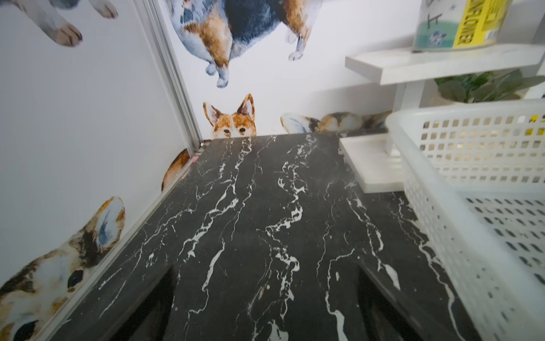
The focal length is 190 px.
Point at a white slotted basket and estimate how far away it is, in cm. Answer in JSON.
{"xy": [478, 153], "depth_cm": 23.0}
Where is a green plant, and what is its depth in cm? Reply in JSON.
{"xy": [478, 85], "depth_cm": 27.3}
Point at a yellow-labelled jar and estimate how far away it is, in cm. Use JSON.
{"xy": [460, 23], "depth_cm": 21.4}
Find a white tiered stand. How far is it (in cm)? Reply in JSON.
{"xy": [427, 63], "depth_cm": 19.8}
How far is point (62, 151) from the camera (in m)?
0.260
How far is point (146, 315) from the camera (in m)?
0.071
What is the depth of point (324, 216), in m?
0.266
